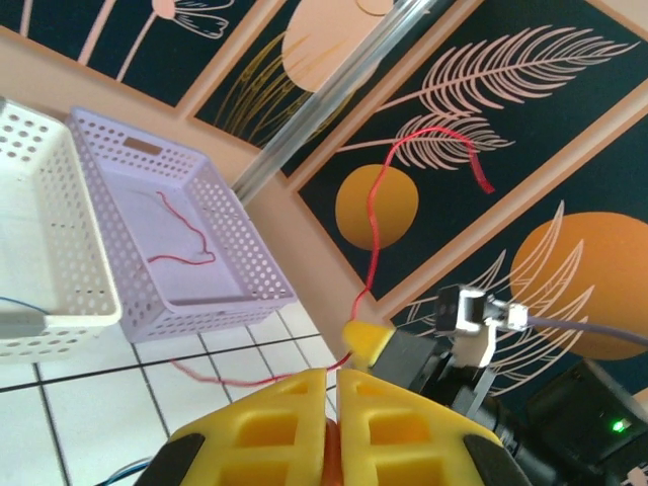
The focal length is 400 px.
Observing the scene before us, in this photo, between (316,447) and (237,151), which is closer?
(316,447)

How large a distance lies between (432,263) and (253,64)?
0.49 meters

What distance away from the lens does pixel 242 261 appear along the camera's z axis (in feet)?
2.21

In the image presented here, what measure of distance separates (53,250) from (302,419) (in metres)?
0.47

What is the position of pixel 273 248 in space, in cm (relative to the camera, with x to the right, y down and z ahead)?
(-11.1, 0.8, 92.5)

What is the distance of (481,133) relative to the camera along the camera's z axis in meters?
0.72

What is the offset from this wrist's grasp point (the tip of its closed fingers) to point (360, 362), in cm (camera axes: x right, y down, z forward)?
(2.8, 5.4, 20.7)

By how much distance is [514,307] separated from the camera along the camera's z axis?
1.067 feet

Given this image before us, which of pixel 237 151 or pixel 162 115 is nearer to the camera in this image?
pixel 162 115

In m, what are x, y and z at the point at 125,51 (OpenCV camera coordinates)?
(-0.286, -0.282, 0.576)

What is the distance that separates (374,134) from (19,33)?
589 mm

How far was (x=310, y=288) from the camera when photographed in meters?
0.87

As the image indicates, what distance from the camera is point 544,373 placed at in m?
0.64

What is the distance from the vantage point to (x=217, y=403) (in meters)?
0.47

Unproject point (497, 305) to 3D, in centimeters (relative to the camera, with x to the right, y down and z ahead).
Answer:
(14.3, 4.9, 32.4)

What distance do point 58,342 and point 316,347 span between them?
1.490 ft

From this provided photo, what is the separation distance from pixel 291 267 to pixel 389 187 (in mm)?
279

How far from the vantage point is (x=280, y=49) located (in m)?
0.72

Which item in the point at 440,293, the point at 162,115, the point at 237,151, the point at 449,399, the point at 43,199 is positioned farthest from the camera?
the point at 237,151

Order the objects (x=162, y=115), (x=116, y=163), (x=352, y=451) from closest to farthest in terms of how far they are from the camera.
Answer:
(x=352, y=451)
(x=116, y=163)
(x=162, y=115)

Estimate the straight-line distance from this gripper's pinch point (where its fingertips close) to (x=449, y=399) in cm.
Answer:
21.8

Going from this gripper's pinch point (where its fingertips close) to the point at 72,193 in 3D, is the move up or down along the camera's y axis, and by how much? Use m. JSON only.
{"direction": "up", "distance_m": 0.091}

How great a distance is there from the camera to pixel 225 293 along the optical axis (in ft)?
2.08

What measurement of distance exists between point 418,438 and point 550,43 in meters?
0.81

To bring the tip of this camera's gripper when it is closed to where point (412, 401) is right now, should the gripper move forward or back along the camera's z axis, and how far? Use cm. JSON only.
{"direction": "back", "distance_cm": 1.8}

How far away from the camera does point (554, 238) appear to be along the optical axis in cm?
65.3
